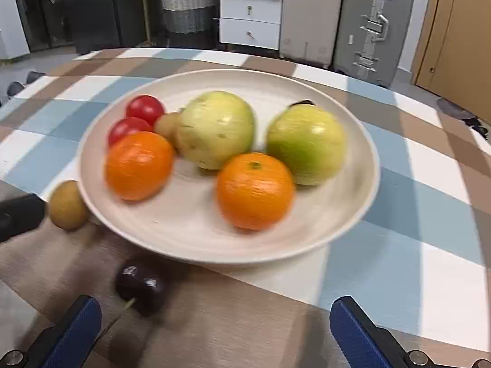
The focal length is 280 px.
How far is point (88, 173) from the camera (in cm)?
18.0
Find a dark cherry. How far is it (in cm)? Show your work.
Location: (142, 284)
Opposite edges: (123, 263), (165, 298)
Size in pixels = √((165 − 123)² + (298 − 263)²) = 55 px
Actual size ≈ 2.9 cm
Depth = focal length × actual size ÷ size in pixels = 280 × 2.9 ÷ 55 = 14.8 cm
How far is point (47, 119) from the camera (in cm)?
28.7
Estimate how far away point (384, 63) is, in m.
1.201
